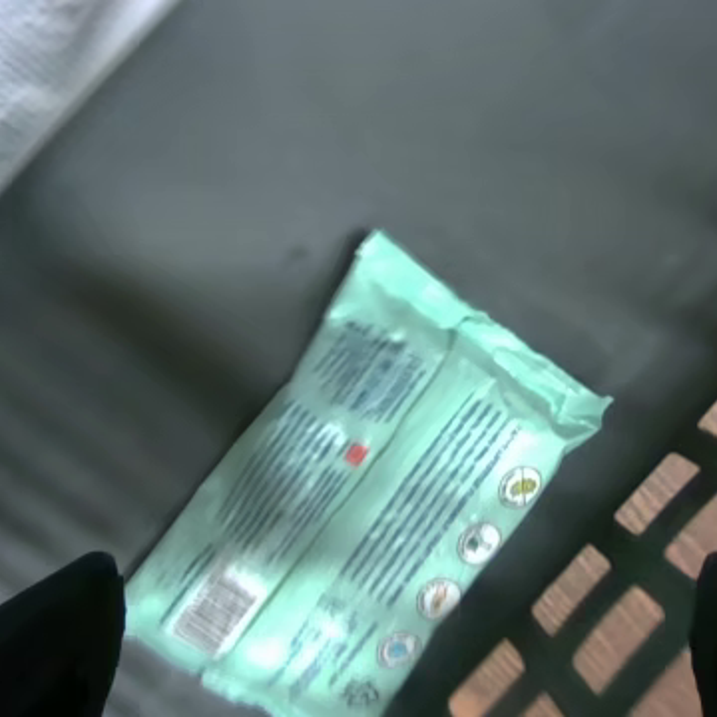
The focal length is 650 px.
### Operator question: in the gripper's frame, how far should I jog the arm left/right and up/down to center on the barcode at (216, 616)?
left by 0.051 meters / down by 0.073 meters

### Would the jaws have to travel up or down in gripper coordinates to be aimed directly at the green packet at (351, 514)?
down

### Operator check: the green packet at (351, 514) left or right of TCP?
left

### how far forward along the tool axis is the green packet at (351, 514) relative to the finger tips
around 0.072 meters

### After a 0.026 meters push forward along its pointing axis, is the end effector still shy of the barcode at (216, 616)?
yes

